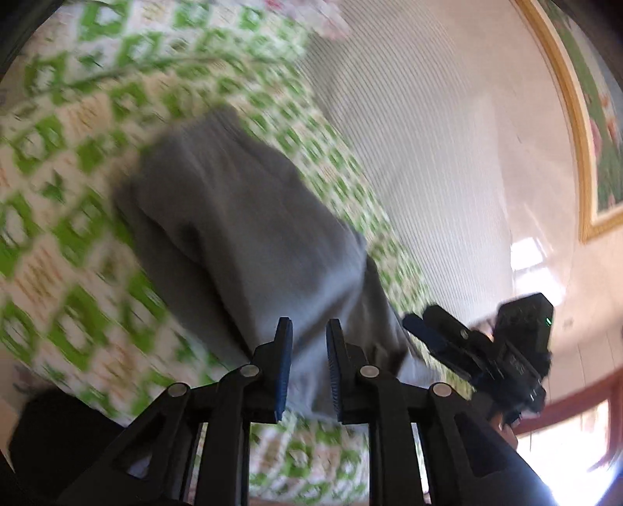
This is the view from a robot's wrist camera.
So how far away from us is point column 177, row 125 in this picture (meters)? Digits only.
0.183
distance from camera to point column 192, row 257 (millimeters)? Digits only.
156
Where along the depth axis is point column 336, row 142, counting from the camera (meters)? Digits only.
0.421
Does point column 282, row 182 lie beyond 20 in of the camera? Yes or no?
No.
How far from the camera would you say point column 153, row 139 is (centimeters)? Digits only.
16.0
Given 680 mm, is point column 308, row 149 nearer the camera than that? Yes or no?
Yes.
